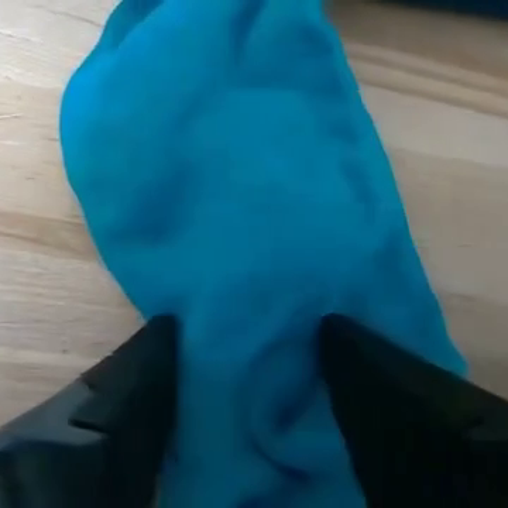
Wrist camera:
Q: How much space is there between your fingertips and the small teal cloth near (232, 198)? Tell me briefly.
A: About 1.3 inches.
